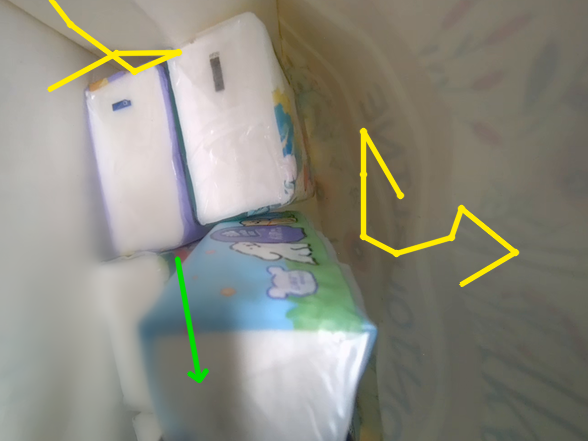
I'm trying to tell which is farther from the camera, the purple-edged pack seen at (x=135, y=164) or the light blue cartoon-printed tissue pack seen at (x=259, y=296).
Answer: the purple-edged pack
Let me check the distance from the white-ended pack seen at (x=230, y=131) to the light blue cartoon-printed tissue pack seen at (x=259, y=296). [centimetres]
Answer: 10.9cm
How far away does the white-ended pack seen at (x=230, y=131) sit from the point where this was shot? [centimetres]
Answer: 15.5cm
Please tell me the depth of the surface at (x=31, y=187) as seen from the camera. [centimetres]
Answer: 13.1cm
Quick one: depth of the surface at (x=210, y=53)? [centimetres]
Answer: 15.2cm
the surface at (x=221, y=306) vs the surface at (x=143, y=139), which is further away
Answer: the surface at (x=143, y=139)
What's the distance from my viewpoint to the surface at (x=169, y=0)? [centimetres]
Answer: 13.9cm
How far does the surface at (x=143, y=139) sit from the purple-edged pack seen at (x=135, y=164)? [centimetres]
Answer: 1.4cm
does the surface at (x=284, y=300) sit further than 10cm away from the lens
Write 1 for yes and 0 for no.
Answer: 0
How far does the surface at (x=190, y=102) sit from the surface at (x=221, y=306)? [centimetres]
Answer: 12.4cm
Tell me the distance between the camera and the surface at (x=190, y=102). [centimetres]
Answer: 15.3cm
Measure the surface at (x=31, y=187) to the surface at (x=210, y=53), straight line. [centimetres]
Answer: 10.7cm
